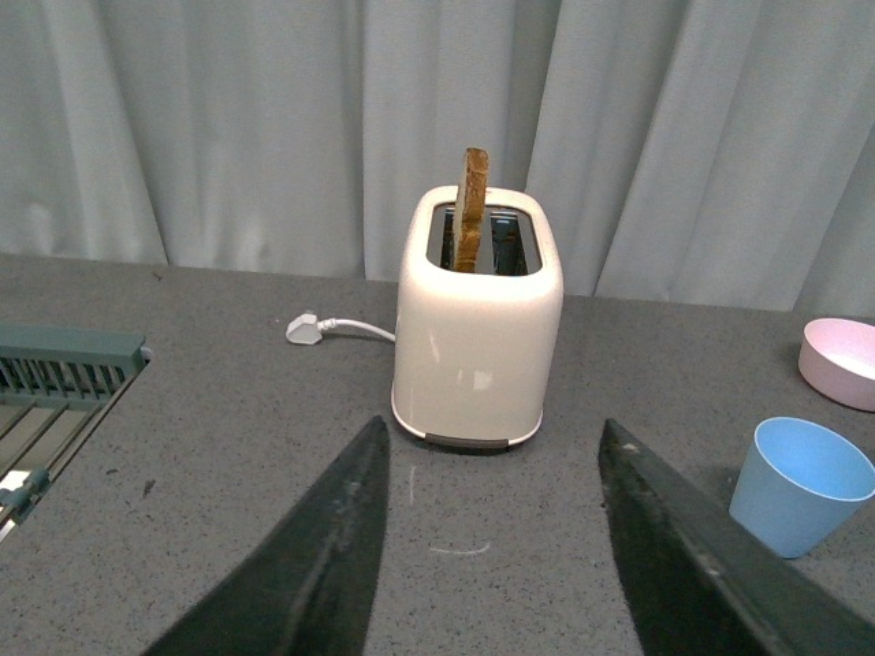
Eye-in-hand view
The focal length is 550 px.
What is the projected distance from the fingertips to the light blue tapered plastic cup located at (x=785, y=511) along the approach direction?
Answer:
About 7.2 in.
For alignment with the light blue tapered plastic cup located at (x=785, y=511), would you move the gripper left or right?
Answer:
Right.
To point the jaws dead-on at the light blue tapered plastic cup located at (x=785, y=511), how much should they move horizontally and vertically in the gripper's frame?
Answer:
Right by 9.1 in; down by 8.8 in.
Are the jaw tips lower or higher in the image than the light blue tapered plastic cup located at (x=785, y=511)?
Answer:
Higher.
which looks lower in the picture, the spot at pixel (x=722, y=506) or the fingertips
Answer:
The spot at pixel (x=722, y=506).
